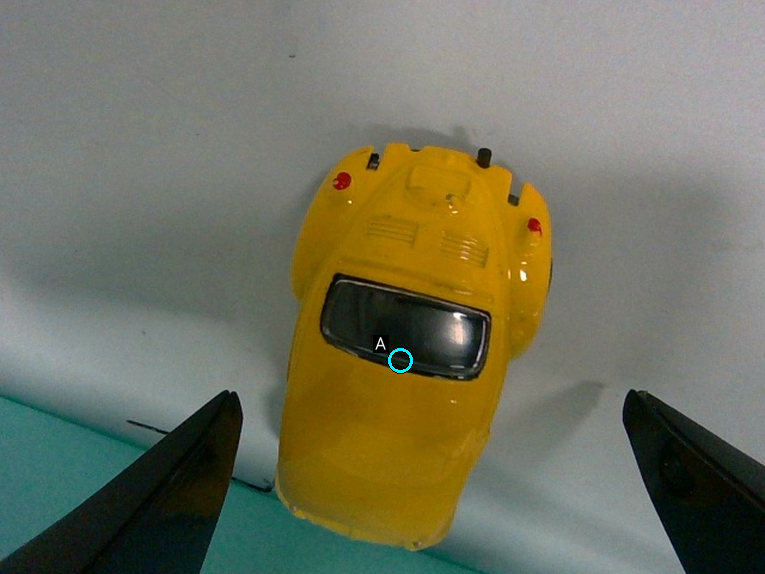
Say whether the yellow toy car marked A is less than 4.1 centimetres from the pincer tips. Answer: Yes.
